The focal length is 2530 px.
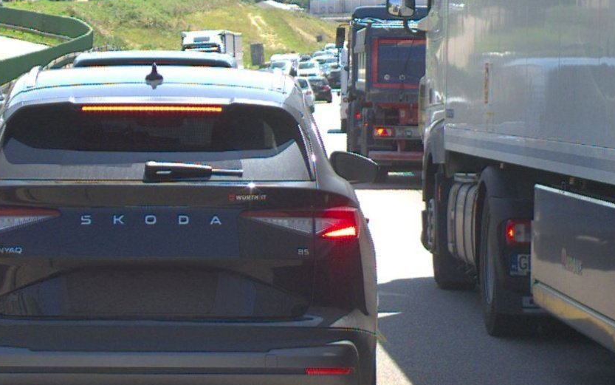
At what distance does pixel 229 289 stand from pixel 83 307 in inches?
21.3

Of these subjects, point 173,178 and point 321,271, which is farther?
point 321,271

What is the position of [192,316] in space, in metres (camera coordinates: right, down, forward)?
(-0.43, 0.46, 9.37)

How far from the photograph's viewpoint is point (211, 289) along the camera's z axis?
937 centimetres

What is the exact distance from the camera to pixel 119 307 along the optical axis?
936 centimetres

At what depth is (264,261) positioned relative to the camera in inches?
367

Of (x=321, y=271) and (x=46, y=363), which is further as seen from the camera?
(x=321, y=271)

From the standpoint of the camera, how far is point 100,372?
9.26 meters

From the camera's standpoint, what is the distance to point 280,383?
30.7ft

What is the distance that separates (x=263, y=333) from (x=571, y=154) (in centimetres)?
391

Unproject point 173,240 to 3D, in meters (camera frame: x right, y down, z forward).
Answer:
(-0.49, 0.18, 9.35)

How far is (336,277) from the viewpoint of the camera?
9453 mm

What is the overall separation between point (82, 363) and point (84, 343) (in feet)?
0.26

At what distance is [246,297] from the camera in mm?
9356

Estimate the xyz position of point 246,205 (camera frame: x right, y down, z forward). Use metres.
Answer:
(-0.23, 0.05, 9.44)

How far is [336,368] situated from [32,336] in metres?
1.14

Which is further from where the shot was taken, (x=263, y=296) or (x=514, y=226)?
(x=514, y=226)

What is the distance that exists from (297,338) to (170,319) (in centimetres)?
48

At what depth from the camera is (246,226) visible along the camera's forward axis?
9373 mm

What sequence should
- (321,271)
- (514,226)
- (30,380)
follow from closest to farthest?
(30,380), (321,271), (514,226)

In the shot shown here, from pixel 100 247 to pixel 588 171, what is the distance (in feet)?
11.9

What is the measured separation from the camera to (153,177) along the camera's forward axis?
9376 millimetres

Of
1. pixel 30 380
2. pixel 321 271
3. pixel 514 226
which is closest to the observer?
pixel 30 380
